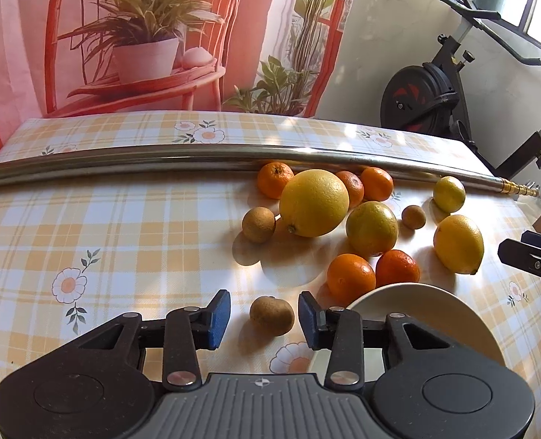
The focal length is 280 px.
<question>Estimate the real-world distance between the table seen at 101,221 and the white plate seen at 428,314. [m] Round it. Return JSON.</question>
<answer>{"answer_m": 0.28}</answer>
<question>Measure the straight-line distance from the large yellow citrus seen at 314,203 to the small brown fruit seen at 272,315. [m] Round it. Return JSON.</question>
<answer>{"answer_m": 0.09}</answer>
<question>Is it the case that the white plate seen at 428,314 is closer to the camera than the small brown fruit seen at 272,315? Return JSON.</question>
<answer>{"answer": false}</answer>
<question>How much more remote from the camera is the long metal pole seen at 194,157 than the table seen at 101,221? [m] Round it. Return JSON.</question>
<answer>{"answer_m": 0.04}</answer>
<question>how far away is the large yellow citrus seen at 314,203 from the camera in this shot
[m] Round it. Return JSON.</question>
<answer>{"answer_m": 0.21}</answer>
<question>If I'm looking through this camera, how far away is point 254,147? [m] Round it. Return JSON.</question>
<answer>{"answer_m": 0.27}</answer>
